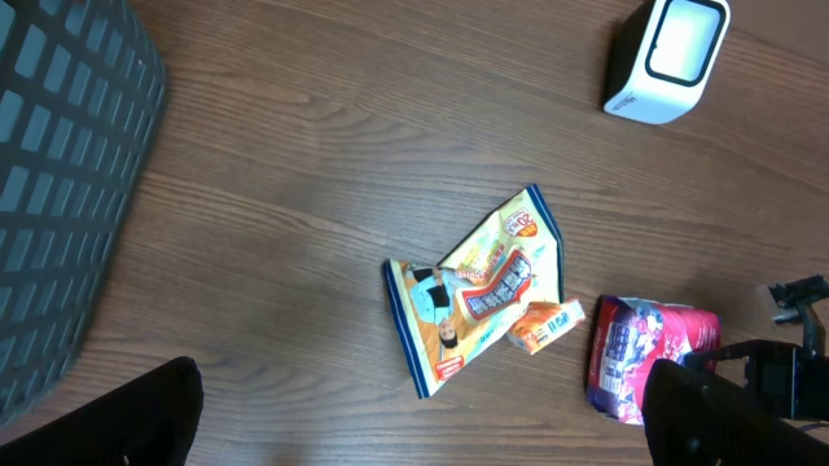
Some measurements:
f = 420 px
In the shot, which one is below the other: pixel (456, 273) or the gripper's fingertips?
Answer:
The gripper's fingertips
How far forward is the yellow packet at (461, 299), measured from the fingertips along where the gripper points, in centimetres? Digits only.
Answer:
27.8
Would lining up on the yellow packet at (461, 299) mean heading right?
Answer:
Yes
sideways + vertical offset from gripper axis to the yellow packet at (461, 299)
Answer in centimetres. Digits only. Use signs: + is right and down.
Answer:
4.5, 17.2
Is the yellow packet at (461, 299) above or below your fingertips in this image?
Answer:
Above
